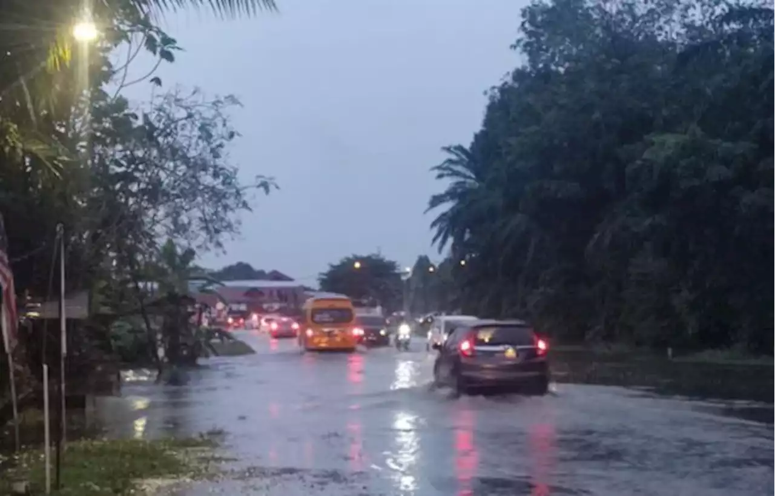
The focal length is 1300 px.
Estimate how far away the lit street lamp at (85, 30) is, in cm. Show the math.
Opposite edges: (72, 31), (98, 31)
Real size ≈ 22.4 cm
Size in pixels = 98 - 72 = 26 px
Depth = focal length × real size / size in pixels = 1300 × 22.4 / 26 = 1120.0 cm
